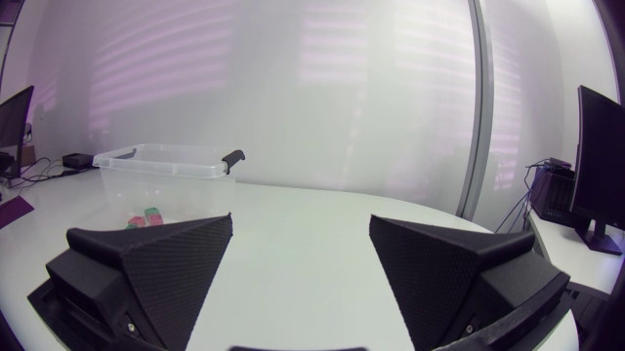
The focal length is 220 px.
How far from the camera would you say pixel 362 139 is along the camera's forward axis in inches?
30.88

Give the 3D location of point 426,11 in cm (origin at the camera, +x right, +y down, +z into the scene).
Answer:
(51.7, -64.7, 66.4)

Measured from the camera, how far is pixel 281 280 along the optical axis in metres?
0.32

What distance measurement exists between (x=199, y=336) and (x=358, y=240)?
37.6cm

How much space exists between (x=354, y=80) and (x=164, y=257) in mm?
797

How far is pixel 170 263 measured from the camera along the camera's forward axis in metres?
0.05

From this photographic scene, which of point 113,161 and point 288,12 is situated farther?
point 288,12

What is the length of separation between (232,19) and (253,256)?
822mm

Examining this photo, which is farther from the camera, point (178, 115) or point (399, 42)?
point (178, 115)

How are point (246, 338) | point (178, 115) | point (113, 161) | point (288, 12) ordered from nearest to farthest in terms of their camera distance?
1. point (246, 338)
2. point (113, 161)
3. point (288, 12)
4. point (178, 115)

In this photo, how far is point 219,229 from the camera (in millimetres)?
86

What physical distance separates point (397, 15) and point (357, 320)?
966 mm

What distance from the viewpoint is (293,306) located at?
0.27m

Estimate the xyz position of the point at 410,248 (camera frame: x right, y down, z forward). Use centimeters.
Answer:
(3.7, 2.9, 6.7)

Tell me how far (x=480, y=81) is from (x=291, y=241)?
2.386ft

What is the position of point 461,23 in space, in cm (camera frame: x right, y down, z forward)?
(71.5, -63.8, 66.2)

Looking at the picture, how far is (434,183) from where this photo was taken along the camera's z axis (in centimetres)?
81.1

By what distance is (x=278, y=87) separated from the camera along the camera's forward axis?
29.68 inches

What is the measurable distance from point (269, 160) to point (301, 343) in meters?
0.66

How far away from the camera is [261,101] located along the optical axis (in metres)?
0.77

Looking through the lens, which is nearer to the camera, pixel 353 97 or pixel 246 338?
pixel 246 338

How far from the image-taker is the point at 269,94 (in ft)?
2.49

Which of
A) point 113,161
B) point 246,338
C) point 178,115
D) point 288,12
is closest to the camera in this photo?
point 246,338
